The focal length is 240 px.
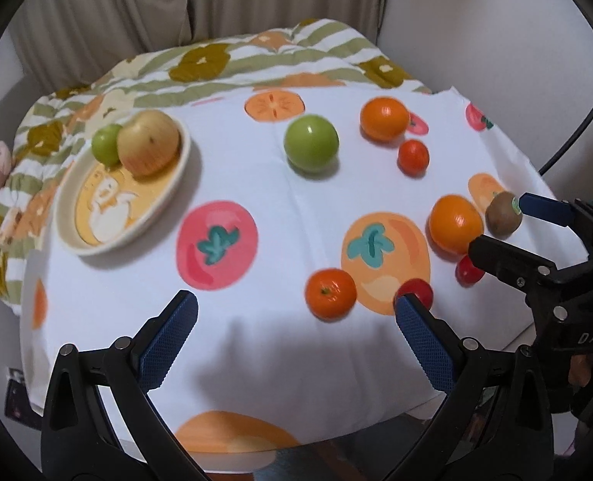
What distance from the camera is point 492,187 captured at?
24.0cm

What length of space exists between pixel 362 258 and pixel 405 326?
0.10 m

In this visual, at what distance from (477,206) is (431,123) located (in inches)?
5.98

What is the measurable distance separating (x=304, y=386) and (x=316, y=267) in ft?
0.31

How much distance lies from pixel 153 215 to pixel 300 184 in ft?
0.46

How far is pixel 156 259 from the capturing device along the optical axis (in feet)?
0.61

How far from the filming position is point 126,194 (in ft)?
0.69

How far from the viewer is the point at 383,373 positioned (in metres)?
0.15

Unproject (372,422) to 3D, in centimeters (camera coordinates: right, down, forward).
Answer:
(5.7, 14.1, 13.5)

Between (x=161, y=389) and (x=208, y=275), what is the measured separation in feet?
0.36

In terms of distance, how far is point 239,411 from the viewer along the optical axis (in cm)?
13.8

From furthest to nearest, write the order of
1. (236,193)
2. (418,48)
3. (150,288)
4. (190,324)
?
(418,48), (236,193), (150,288), (190,324)

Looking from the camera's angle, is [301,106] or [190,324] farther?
[301,106]

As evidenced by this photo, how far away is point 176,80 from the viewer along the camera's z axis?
626 millimetres

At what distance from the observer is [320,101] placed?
289 millimetres

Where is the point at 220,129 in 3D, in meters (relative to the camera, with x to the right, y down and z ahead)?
(-0.095, -0.136, 0.258)

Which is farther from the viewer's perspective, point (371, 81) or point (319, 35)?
point (319, 35)

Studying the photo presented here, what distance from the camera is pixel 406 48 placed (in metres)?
0.79

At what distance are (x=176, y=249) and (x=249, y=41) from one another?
3.484ft

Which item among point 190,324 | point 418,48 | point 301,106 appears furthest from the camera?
point 418,48

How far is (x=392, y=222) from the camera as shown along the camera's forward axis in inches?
8.30

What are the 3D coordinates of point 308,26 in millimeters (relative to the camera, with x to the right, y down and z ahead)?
(55, -965, 742)
